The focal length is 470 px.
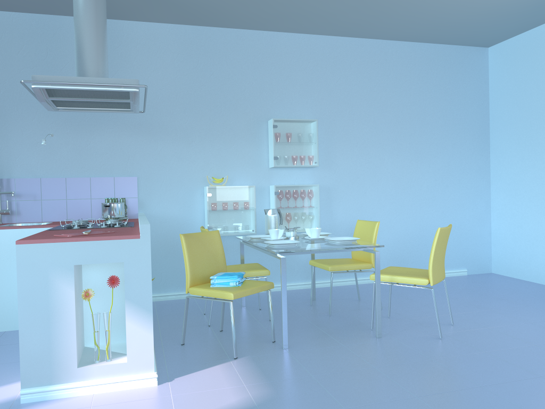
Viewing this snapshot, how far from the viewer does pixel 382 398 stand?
2.13 metres

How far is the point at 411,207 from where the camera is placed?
16.3 feet

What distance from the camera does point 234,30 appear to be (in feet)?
14.5

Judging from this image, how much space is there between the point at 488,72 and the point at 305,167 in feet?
7.98

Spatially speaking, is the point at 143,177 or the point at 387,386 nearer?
the point at 387,386

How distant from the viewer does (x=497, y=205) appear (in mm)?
5153

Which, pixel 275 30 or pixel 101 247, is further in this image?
pixel 275 30

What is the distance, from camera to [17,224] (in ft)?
12.6

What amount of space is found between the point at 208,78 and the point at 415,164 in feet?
7.59

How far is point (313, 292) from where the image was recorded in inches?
163

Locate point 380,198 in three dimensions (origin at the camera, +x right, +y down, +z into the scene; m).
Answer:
(1.11, -0.06, 4.88)

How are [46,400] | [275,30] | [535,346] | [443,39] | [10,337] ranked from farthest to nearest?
[443,39]
[275,30]
[10,337]
[535,346]
[46,400]

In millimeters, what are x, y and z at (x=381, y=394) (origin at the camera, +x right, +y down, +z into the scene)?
(501, 874, 2174)

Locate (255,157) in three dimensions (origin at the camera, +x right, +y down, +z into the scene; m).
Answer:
(-0.16, -0.44, 4.50)

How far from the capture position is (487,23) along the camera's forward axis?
4456 millimetres

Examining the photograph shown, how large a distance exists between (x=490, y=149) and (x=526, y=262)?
4.23 ft

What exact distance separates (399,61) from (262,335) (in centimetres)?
328

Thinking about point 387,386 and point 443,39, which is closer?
point 387,386

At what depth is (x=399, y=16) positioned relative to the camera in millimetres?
4236

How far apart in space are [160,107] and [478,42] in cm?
341

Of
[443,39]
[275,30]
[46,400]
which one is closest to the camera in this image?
[46,400]

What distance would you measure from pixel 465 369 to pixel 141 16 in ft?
12.0

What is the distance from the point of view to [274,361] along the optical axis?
8.67 ft
